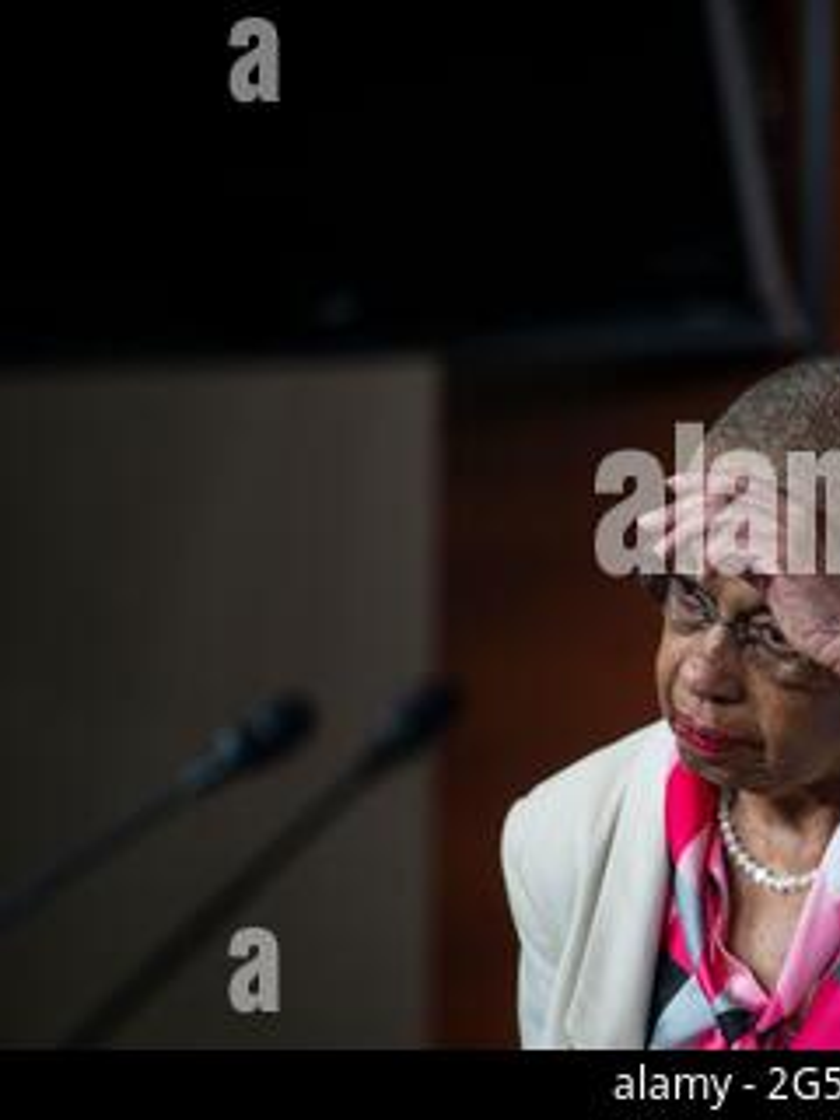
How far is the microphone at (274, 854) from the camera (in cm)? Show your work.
Edges: (86, 1049), (457, 681)
Real span across the view ~ 29.4 cm
Span in pixels = sqrt((457 - 86)**2 + (1049 - 681)**2) = 523 px
Focal length ~ 7740 px
Depth = focal length * real span / span in pixels = 7740 * 29.4 / 523 = 435.1 cm
